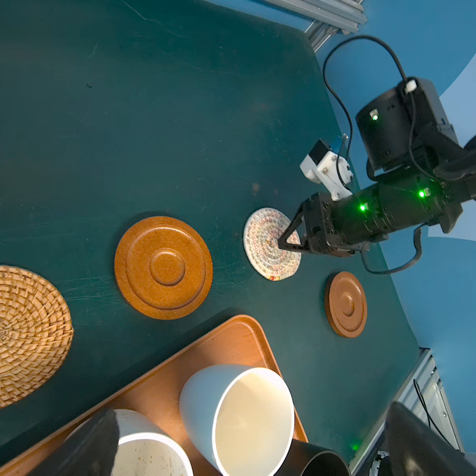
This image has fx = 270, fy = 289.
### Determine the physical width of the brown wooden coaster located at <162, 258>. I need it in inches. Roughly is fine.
Probably around 4 inches.

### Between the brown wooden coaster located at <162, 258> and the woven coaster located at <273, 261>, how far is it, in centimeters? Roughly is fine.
About 16 centimeters apart.

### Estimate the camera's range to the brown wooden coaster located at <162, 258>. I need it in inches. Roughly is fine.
Its depth is about 12 inches.

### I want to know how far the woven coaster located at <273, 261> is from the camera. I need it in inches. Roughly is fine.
That's 15 inches.

